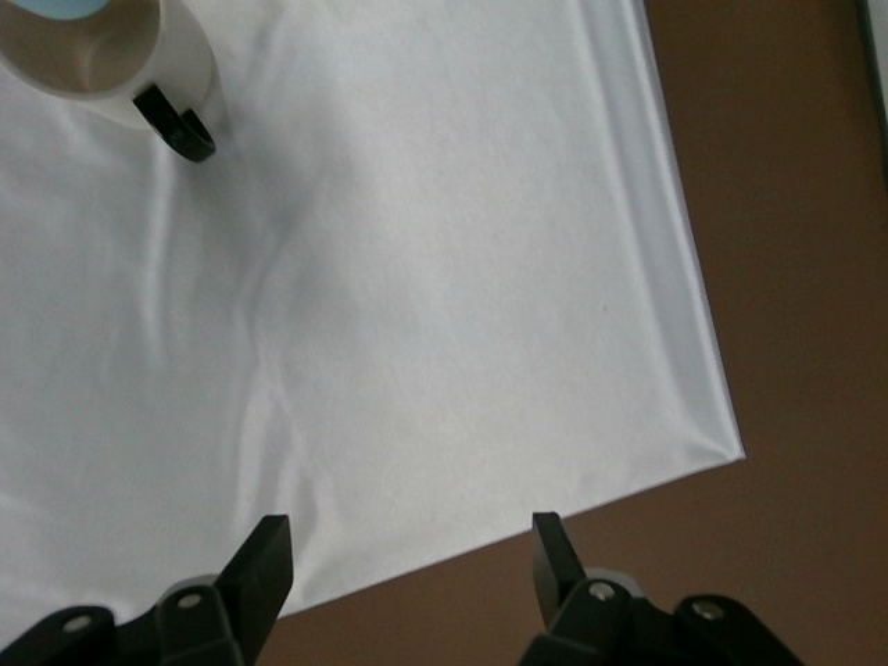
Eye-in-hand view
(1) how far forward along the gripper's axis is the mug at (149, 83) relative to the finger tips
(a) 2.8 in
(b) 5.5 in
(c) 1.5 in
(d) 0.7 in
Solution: (b) 5.5 in
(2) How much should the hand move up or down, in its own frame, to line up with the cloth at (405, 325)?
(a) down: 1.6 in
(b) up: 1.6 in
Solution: (b) up: 1.6 in
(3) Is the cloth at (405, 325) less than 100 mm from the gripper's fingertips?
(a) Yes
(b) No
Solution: (b) No
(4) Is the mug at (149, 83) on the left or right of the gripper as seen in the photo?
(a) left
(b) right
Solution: (a) left
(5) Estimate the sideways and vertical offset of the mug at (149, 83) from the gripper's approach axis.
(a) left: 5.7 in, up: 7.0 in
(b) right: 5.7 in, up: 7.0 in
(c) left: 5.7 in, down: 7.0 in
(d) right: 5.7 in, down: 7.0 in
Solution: (a) left: 5.7 in, up: 7.0 in
